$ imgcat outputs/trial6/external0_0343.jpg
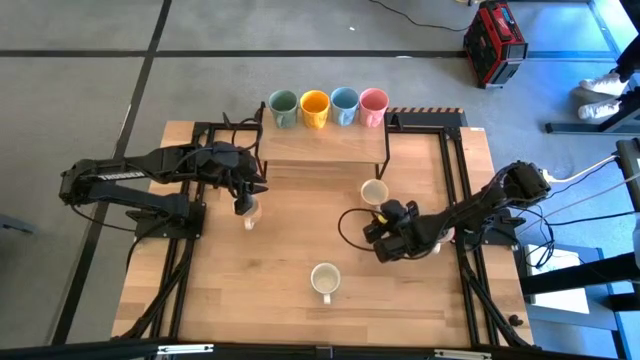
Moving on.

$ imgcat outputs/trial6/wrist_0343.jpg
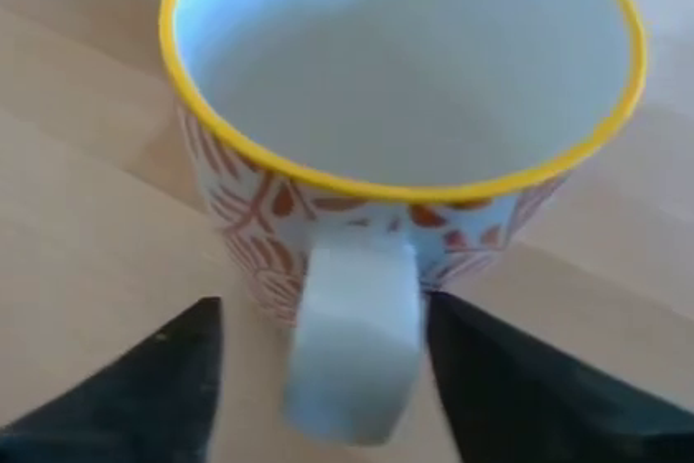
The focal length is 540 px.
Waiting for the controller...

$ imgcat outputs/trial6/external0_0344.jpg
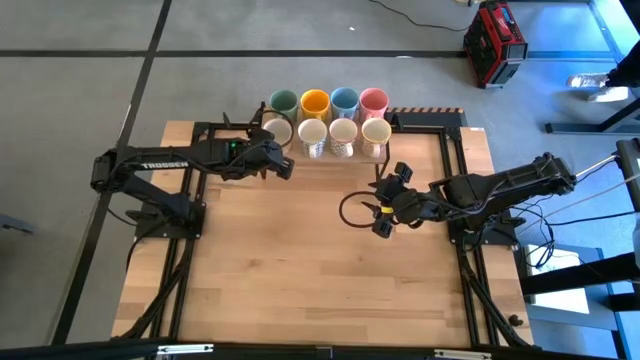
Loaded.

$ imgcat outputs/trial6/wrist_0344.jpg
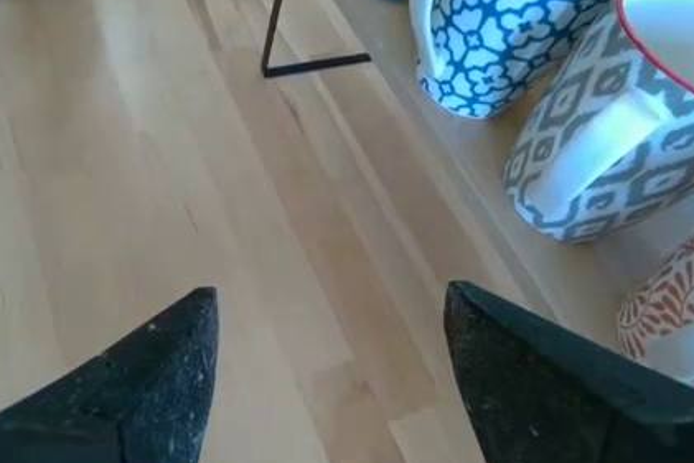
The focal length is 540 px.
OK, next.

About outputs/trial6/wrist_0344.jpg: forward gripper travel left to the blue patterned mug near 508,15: 17 centimeters.
